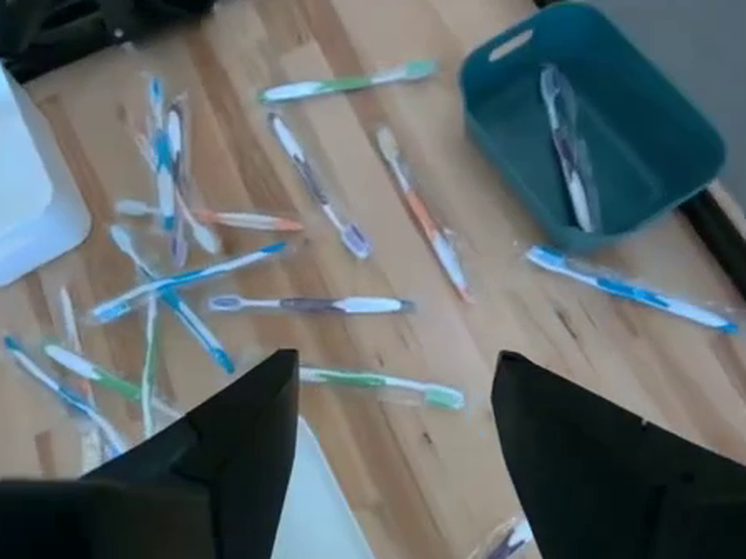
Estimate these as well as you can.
> Which side of the fingers is the white toothbrush at (355,243) on, and how far over?
3 mm left
> Range to the white toothbrush at (355,243)?
approximately 504 mm
